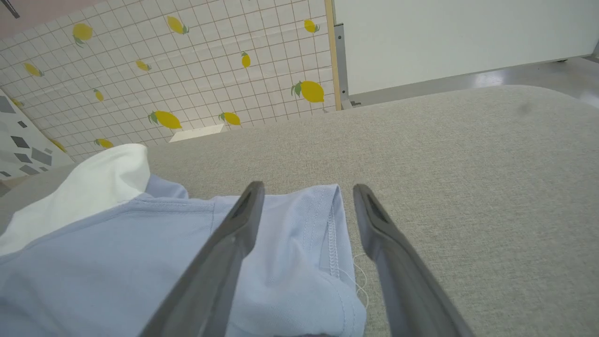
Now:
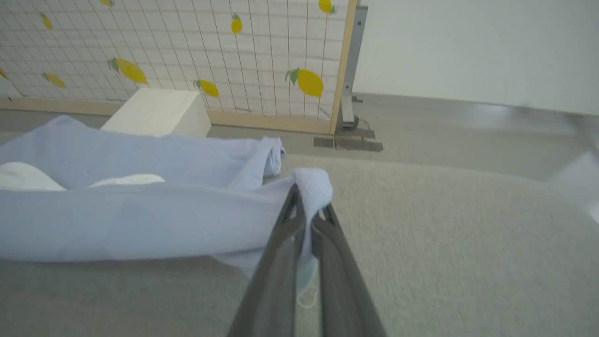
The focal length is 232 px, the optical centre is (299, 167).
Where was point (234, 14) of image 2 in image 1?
[242, 52]
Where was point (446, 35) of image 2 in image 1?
[412, 27]
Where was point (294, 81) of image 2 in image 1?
[298, 93]
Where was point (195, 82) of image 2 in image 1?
[220, 116]
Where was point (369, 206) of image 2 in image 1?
[376, 116]
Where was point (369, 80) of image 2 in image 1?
[361, 83]
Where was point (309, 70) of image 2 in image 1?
[309, 81]
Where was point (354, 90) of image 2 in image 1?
[351, 93]
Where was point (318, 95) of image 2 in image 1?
[321, 100]
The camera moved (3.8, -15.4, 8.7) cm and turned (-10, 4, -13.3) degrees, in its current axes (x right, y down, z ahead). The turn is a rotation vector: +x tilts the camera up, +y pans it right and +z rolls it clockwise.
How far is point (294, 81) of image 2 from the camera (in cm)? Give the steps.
In image 1: (298, 93)
Lens distortion: small
Corrected for the turn = (298, 93) rotated by (10, -4, 13.3) degrees = (304, 46)
Disparity in y = 46 - 81 = -35 px
Pixels from centre = 46 - 167 = -121 px
Depth = (focal length * move down - pixels from centre * move ahead) / disparity = (232 * (-15.4) - (-121) * 8.7) / (-35) = (-3572.8 - (-1052.7)) / (-35) = -2520.1 / (-35) = 72.0 cm
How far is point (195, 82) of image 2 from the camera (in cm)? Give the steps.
In image 1: (220, 116)
Lens distortion: small
Corrected for the turn = (220, 116) rotated by (10, -4, 13.3) degrees = (216, 49)
Disparity in y = 49 - 82 = -33 px
Pixels from centre = 49 - 167 = -118 px
Depth = (focal length * move down - pixels from centre * move ahead) / disparity = (232 * (-15.4) - (-118) * 8.7) / (-33) = (-3572.8 - (-1026.6)) / (-33) = -2546.2 / (-33) = 77.2 cm
